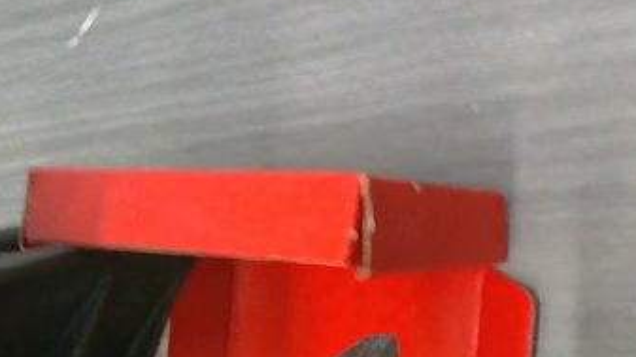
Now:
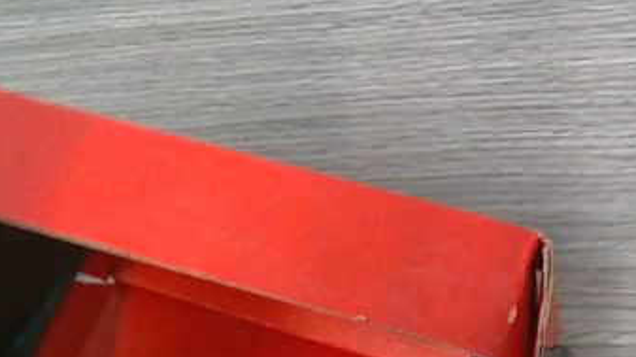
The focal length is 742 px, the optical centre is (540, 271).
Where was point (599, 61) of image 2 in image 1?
out of view
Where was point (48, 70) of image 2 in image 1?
[163, 31]
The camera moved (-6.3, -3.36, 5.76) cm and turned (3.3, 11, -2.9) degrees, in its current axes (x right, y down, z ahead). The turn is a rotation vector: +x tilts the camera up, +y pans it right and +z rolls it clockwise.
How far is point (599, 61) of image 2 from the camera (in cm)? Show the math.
In image 1: out of view, so can't triangulate
Depth by eye: about 20.2 cm
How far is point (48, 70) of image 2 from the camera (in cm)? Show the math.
In image 1: (163, 31)
Lens distortion: too large to triangulate
Depth by eye: about 23.6 cm
